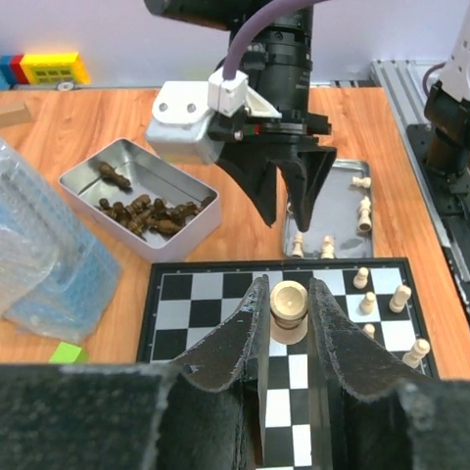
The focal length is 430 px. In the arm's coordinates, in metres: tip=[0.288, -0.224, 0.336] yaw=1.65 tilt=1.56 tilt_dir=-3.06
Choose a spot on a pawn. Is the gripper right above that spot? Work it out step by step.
Pawn: pixel (423, 348)
Spot straight below the gripper: (287, 467)
Gap right in the picture ≈ 0.131 m
Gap up in the picture ≈ 0.094 m
Picture right, in the arm's axes = (cos(yaw), sin(yaw)) = (cos(1.65), sin(1.65)) = (-0.079, 0.997)
Picture up, in the arm's axes = (-sin(yaw), cos(yaw)) = (-0.997, -0.079)
Move = gap right × picture right + gap up × picture up = 0.131 × (-0.079, 0.997) + 0.094 × (-0.997, -0.079) = (-0.104, 0.123) m
Target = tip + move = (0.288, -0.224) + (-0.104, 0.123) = (0.184, -0.101) m
Distance to move = √((-0.104)² + 0.123²) = 0.161 m
Lined up (within 0.02 m)? 0.161 ≥ 0.02, so no
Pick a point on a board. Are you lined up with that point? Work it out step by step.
Board: pixel (196, 289)
Spot straight below the gripper: (287, 467)
Gap right in the picture ≈ -0.109 m
Gap up in the picture ≈ 0.181 m
Picture right, in the arm's axes = (cos(yaw), sin(yaw)) = (cos(1.65), sin(1.65)) = (-0.079, 0.997)
Picture up, in the arm's axes = (-sin(yaw), cos(yaw)) = (-0.997, -0.079)
Move = gap right × picture right + gap up × picture up = -0.109 × (-0.079, 0.997) + 0.181 × (-0.997, -0.079) = (-0.172, -0.123) m
Target = tip + move = (0.288, -0.224) + (-0.172, -0.123) = (0.116, -0.347) m
Distance to move = √((-0.172)² + (-0.123)²) = 0.211 m
Lined up (within 0.02 m)? 0.211 ≥ 0.02, so no
